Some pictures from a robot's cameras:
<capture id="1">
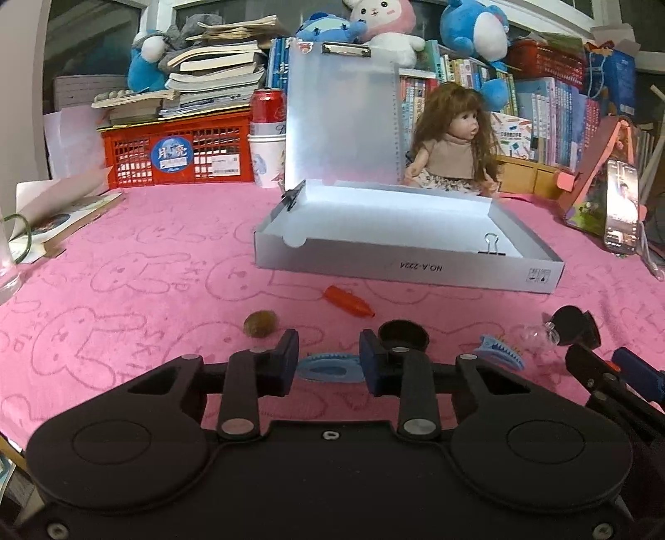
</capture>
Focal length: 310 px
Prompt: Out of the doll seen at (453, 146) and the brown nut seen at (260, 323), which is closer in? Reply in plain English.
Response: Pretty sure it's the brown nut.

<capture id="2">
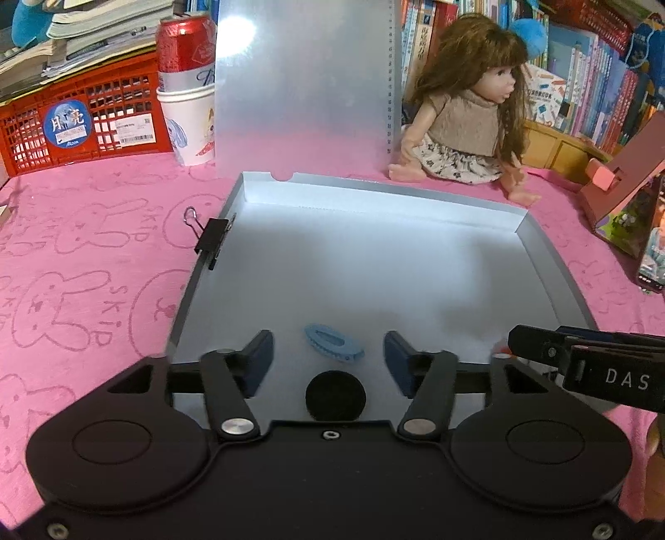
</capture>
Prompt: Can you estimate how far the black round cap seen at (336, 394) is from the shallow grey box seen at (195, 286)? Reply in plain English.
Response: My estimate is 0.107 m.

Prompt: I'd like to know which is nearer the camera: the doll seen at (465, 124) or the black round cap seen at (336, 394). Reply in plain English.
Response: The black round cap, it seems.

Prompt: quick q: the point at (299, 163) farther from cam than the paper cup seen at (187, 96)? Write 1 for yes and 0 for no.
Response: 1

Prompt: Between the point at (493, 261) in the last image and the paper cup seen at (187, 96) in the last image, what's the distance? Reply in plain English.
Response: It comes to 0.353 m.

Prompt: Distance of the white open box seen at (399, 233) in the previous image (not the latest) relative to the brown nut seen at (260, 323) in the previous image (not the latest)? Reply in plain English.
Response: roughly 0.223 m

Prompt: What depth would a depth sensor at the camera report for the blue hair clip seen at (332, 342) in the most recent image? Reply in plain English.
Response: I'd say 0.185 m.

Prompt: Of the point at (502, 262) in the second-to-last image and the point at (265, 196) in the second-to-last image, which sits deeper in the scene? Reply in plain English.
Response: The point at (265, 196) in the second-to-last image.

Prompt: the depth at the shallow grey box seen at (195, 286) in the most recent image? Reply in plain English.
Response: The camera is 0.181 m from the shallow grey box seen at (195, 286) in the most recent image.

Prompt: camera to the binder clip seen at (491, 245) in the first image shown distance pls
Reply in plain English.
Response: About 0.351 m.

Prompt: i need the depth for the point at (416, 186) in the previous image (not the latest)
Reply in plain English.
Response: About 0.537 m from the camera.

